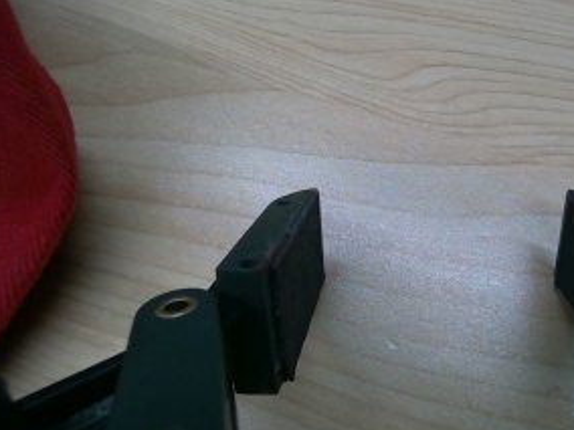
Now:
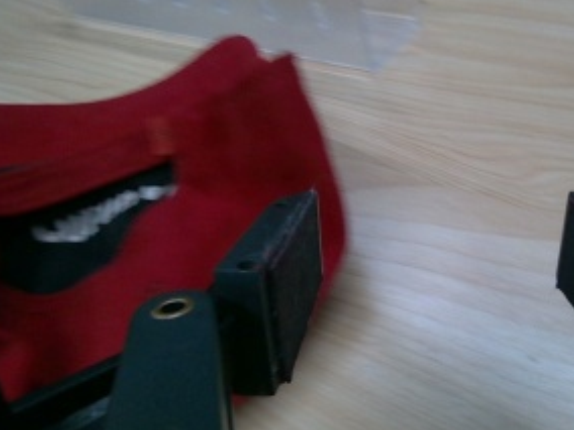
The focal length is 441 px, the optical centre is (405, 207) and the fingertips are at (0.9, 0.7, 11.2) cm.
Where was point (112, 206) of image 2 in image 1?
out of view
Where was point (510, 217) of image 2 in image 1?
[377, 133]
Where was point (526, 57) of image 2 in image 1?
out of view
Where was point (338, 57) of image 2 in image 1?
out of view
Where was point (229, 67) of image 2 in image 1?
out of view
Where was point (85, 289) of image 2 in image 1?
out of view
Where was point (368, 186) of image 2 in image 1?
[172, 95]
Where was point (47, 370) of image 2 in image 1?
out of view
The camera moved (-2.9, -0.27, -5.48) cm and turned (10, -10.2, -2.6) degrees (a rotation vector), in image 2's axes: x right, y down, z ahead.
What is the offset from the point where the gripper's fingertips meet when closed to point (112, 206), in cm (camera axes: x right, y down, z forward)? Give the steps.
Match in image 1: out of view, so can't triangulate
Estimated depth ≈ 20.7 cm
Right of the camera ≈ -13.9 cm
Down from the camera ≈ 0.0 cm
Offset = (right, down, depth) - fingertips = (-13.9, 0.0, 20.7) - (0.9, 0.7, 11.2) = (-14.8, -0.7, 9.5) cm
Would closing now pinch that exact spot? no
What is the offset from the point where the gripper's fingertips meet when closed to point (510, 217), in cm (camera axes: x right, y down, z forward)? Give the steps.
Match in image 1: (377, 133)
Lens distortion: small
Corrected for the turn = (377, 133) rotated by (-10, 10.2, 2.6) degrees = (457, 211)
Disparity in x = 457 - 510 = -53 px
Pixels from centre = 457 - 405 = 52 px
Depth = (focal length × move right - pixels from centre × move ahead) / disparity = (441 × (-2.9) - 52 × (-5.48)) / (-53) = (-1278.9 - (-284.96)) / (-53) = -993.94 / (-53) = 18.8 cm
Right of the camera = (x - centre x) × depth / focal length = (510 - 405) × 18.8 / 441 = 4.5 cm
Down from the camera = (y - centre y) × depth / focal length = (217 - 207) × 18.8 / 441 = 0.4 cm
Offset = (right, down, depth) - fingertips = (4.5, 0.4, 18.8) - (0.9, 0.7, 11.2) = (3.6, -0.3, 7.6) cm
Would closing now pinch that exact spot? no
